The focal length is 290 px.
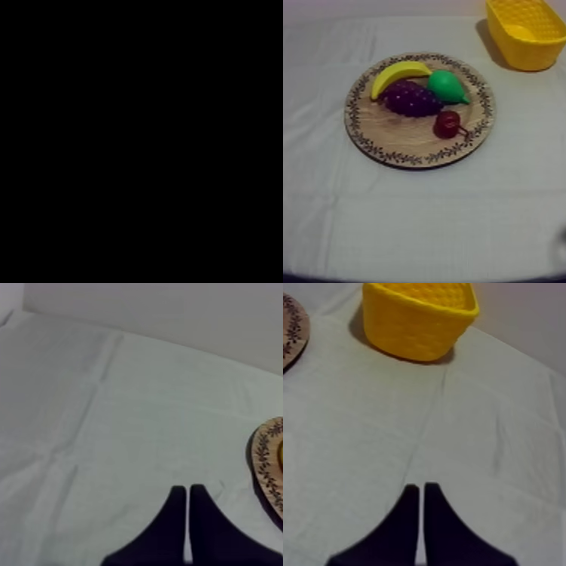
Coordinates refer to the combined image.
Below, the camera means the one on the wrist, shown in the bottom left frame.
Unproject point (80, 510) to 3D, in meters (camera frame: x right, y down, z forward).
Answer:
(-0.069, 0.094, 0.307)

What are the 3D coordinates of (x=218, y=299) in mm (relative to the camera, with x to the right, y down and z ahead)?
(166, -282, 592)

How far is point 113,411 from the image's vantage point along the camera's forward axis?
0.446 m

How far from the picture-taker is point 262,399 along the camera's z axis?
56.0cm

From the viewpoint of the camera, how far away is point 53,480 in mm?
329

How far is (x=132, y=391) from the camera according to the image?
498 millimetres

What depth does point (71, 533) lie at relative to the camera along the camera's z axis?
0.931 feet

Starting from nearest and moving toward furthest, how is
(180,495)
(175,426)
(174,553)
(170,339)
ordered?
(174,553)
(180,495)
(175,426)
(170,339)

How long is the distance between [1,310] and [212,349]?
515 mm

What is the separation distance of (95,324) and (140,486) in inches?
18.39

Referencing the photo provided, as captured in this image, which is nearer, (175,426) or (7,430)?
(7,430)

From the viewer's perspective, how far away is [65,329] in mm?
628

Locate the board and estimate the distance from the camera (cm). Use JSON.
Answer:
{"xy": [282, 487], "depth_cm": 36.4}

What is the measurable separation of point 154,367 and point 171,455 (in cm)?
23.4

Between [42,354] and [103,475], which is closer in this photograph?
[103,475]

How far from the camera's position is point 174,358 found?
61.4 centimetres

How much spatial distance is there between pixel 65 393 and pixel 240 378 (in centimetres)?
37.7

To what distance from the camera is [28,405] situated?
422mm
